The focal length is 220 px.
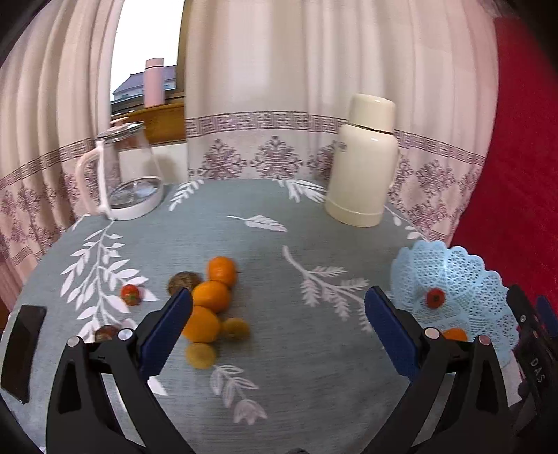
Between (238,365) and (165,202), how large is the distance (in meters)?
0.39

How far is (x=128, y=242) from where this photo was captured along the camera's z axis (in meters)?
0.31

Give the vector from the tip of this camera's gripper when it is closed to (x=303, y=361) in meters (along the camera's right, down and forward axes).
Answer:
(0.026, 0.092, 0.046)

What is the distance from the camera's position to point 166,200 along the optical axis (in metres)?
0.44

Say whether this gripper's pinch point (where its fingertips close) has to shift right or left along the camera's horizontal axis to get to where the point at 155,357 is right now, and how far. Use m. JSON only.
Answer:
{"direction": "left", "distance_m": 0.047}

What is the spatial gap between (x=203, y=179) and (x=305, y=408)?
0.53 meters

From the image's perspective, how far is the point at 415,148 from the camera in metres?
0.61

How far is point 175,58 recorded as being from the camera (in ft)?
1.62

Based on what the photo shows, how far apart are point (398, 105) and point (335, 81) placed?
195mm

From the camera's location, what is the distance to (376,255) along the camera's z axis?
31.5cm

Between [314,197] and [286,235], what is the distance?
17.2cm

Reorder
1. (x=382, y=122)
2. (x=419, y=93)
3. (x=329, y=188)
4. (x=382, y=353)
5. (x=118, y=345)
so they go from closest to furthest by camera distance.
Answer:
(x=118, y=345) < (x=382, y=353) < (x=382, y=122) < (x=329, y=188) < (x=419, y=93)

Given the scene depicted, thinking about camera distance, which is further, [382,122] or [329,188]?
[329,188]

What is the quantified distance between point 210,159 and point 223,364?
1.624 feet

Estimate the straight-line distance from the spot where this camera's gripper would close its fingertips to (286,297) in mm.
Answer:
123

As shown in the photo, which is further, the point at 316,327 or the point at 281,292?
the point at 281,292

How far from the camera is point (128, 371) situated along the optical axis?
43 millimetres

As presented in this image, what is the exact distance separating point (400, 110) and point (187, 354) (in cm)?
70.3

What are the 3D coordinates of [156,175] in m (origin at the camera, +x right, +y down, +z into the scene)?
(-0.266, -0.117, 0.410)

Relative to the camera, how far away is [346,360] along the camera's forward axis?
175 mm

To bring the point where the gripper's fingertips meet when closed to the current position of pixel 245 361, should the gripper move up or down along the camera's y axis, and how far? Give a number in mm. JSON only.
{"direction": "down", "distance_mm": 91}

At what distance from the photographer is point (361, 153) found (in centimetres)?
33.3

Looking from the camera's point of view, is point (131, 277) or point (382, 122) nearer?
point (131, 277)

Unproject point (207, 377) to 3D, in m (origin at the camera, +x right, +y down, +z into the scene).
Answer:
(-0.064, 0.136, 0.155)

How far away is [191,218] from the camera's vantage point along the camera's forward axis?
0.38 metres

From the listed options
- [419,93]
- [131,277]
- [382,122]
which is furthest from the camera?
[419,93]

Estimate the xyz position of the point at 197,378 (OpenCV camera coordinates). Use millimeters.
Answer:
(-73, 137, 152)
